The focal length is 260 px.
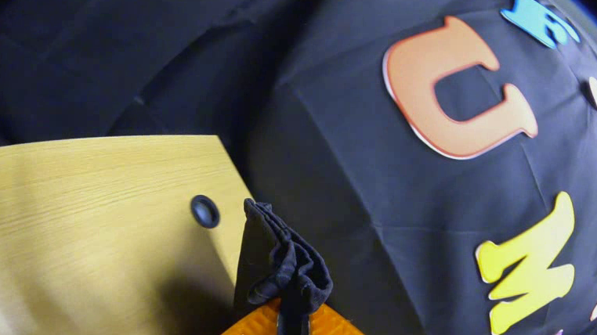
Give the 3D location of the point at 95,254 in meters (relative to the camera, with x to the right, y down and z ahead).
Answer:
(-0.192, 0.084, 0.164)

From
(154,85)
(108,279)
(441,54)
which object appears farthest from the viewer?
(154,85)

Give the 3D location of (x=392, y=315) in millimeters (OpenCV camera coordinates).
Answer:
(193, 328, 393)

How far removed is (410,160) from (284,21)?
380mm

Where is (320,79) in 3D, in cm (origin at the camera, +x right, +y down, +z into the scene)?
(3.7, -17.7, 41.6)

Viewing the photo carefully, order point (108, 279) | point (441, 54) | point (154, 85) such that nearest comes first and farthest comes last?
1. point (108, 279)
2. point (441, 54)
3. point (154, 85)

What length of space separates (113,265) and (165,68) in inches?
18.29

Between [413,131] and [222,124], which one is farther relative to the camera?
[222,124]

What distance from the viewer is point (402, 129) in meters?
0.395

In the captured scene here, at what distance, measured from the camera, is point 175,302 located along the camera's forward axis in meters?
0.207

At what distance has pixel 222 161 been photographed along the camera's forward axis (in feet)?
1.503

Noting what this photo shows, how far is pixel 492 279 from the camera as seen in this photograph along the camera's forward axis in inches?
13.41

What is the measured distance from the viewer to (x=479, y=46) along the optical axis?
1.155ft

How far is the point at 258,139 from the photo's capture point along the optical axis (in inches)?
17.86

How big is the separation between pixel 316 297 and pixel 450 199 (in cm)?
37.1

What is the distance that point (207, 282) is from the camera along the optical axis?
26.4 centimetres

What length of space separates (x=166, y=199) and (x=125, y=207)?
66 millimetres

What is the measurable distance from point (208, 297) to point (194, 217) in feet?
0.402

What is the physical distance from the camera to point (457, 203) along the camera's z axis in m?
0.371

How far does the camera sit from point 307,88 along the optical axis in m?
0.420

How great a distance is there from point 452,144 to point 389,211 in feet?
0.579

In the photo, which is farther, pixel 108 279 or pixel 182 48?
pixel 182 48

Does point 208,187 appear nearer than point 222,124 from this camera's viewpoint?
Yes
